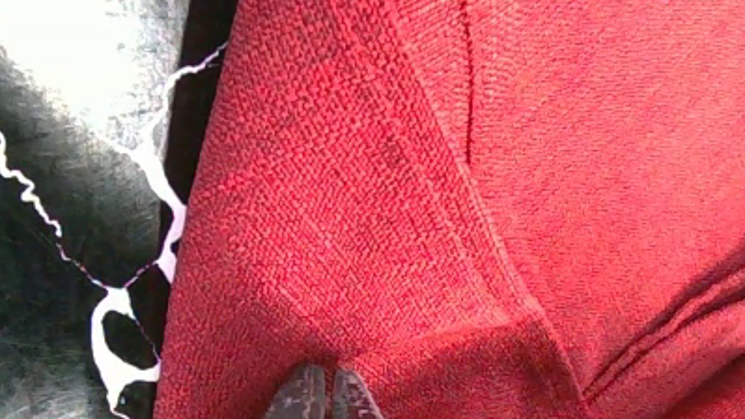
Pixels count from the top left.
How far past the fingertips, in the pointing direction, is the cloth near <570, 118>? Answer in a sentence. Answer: I'd say 5.2 cm.
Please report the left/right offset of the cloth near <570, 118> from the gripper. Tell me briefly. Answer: Best guess: 5.2 cm to the right.
